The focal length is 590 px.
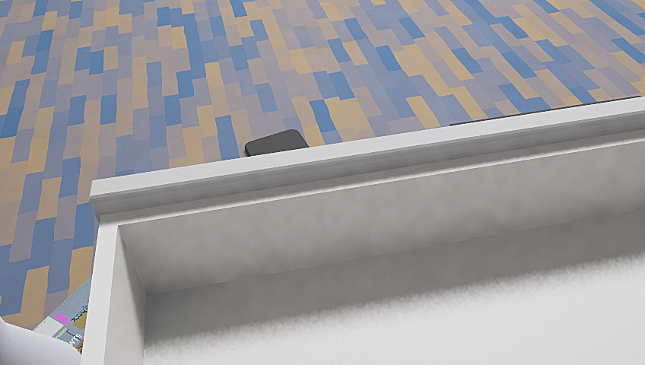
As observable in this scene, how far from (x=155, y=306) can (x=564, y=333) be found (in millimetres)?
189

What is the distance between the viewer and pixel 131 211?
25.9cm

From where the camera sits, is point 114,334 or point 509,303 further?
point 509,303

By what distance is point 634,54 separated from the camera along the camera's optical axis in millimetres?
909

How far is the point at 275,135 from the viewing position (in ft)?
2.58

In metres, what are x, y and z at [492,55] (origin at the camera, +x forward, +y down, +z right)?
(0.926, -0.201, 0.268)

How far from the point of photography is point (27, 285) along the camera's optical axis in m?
0.63

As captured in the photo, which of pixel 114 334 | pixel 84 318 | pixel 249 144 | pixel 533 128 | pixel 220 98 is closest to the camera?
pixel 114 334

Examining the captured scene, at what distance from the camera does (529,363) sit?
0.25 meters

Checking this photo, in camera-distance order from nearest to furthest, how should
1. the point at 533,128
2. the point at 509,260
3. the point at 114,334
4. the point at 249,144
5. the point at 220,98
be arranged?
the point at 114,334
the point at 533,128
the point at 509,260
the point at 249,144
the point at 220,98

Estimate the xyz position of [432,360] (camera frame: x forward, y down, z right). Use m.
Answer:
(0.255, 0.077, 0.048)

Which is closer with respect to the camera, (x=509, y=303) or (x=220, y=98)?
(x=509, y=303)

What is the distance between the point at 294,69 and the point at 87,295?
0.52m

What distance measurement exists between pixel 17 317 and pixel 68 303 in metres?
0.13

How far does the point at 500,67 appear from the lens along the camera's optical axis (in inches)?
35.40

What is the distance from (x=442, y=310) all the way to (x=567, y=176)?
0.09 metres

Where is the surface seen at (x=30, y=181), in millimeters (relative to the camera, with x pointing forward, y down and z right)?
(753, -1, -374)

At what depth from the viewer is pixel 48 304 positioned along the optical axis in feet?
1.99

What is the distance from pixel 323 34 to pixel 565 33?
0.40 m

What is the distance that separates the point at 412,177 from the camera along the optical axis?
26.7 cm

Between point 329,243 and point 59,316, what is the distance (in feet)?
1.07

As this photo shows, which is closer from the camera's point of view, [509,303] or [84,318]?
[509,303]

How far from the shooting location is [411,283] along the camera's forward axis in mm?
286
